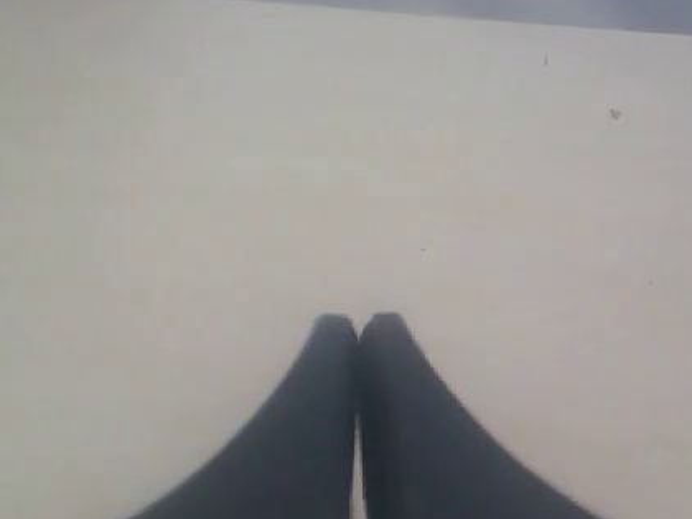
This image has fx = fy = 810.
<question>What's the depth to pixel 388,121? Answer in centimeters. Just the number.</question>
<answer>51.9</answer>
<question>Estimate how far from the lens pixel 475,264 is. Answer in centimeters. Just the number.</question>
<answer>42.0</answer>
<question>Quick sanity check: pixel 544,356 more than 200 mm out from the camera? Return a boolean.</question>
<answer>True</answer>
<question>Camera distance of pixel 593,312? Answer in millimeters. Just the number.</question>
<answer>400</answer>
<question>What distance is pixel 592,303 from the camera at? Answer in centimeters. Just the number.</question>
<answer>40.5</answer>
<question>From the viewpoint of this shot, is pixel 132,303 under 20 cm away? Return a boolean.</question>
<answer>False</answer>
